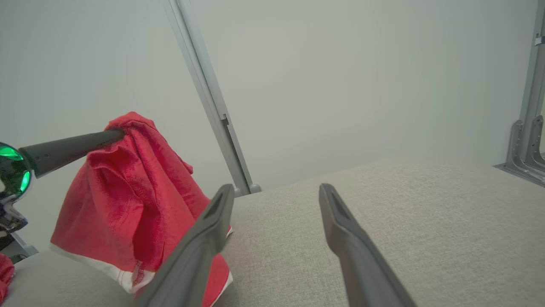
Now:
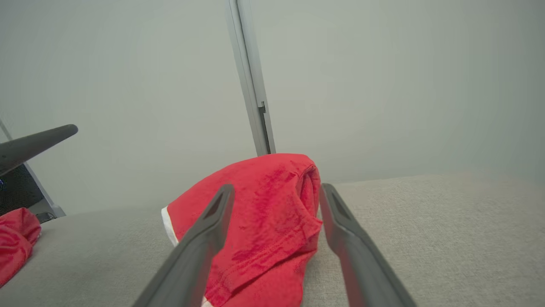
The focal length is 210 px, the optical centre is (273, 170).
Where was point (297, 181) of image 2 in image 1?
moved
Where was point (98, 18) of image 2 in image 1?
[49, 51]
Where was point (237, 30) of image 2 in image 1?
[190, 49]
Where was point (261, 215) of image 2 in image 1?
hidden
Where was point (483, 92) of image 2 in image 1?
[421, 81]
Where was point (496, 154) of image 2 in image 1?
[442, 135]
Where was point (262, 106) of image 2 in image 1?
[224, 119]
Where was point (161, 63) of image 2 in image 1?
[118, 89]
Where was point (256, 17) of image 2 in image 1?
[206, 36]
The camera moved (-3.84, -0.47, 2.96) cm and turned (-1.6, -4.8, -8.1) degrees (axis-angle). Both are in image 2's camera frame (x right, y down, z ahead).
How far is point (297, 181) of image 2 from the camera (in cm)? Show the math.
In image 1: it moved, so can't triangulate
Estimated depth ≈ 21.5 cm
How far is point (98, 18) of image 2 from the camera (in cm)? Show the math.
In image 1: (49, 51)
Lens distortion: too large to triangulate
Estimated depth ≈ 56.7 cm
